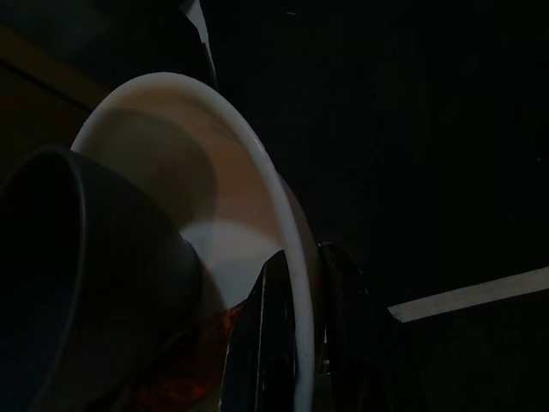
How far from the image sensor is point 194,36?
949 millimetres

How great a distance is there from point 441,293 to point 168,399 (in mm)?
536

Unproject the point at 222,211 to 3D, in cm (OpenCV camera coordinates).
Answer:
(-2.1, 0.3, 13.8)

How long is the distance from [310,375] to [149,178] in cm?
10.8

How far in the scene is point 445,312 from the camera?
544 millimetres

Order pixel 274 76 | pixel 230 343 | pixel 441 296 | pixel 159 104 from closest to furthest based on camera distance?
pixel 230 343
pixel 159 104
pixel 441 296
pixel 274 76

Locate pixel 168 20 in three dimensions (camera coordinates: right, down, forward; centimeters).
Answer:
(-25.6, -44.3, 83.9)

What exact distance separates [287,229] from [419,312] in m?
0.567

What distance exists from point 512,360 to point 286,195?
568 mm

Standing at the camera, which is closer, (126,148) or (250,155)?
(250,155)

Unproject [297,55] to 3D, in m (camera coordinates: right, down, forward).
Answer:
(0.056, -0.368, 0.863)

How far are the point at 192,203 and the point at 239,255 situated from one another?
3.2 centimetres

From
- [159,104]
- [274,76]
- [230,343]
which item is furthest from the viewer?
[274,76]

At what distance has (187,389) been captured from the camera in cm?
12.3

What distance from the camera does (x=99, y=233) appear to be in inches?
3.54

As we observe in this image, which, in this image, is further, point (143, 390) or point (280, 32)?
point (280, 32)

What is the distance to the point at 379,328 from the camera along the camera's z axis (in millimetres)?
72

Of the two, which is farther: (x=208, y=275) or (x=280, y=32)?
(x=280, y=32)

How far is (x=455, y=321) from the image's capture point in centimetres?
53.2

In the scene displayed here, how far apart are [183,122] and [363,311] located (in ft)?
0.280

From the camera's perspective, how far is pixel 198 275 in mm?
138

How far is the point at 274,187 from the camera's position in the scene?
0.077 metres

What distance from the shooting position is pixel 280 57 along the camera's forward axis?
887mm
